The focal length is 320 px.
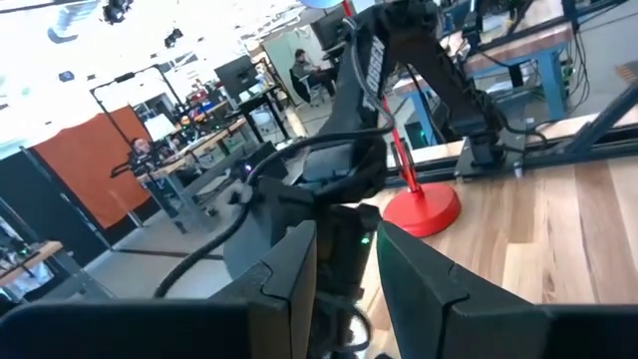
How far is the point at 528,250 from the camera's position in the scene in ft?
1.503

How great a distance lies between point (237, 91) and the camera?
3.935 m

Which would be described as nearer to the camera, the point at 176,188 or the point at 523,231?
the point at 523,231

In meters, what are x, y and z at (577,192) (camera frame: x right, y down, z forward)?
(0.412, 0.017, 0.512)

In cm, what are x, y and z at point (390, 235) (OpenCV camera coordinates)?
(2.0, 1.5, 9.3)

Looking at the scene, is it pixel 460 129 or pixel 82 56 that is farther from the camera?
pixel 82 56

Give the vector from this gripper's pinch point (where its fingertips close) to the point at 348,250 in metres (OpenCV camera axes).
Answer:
(0.013, 0.040, 0.170)

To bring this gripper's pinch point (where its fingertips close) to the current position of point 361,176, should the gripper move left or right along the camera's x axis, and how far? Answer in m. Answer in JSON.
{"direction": "right", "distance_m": 0.025}

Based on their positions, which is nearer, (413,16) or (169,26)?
(413,16)

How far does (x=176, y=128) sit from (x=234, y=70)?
1.111 metres

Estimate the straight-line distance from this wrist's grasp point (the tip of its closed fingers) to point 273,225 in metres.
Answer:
0.130

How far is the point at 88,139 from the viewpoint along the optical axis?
3.595 m

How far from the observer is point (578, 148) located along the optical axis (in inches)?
22.24

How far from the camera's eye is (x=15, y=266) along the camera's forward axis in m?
2.095

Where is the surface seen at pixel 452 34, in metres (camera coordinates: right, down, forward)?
(0.683, -0.773, 1.671)

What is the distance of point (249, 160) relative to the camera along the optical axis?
3.682 metres

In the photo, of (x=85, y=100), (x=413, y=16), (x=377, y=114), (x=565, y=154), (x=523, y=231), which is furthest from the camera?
(x=85, y=100)

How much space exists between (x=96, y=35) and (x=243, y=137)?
8.395 ft

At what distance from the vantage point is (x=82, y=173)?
11.742 ft

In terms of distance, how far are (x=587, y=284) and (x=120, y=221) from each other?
180.30 inches

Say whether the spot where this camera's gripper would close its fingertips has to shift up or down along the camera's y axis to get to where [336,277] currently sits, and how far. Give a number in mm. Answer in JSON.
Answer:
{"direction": "down", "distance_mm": 62}

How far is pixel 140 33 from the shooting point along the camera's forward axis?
455.0 cm

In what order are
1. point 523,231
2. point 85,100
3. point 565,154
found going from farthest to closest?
point 85,100, point 565,154, point 523,231

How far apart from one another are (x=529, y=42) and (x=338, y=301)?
5.145ft

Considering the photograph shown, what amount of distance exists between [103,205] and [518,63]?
4.153 meters

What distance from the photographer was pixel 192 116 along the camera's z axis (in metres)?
3.820

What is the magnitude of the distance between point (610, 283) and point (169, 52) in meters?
5.498
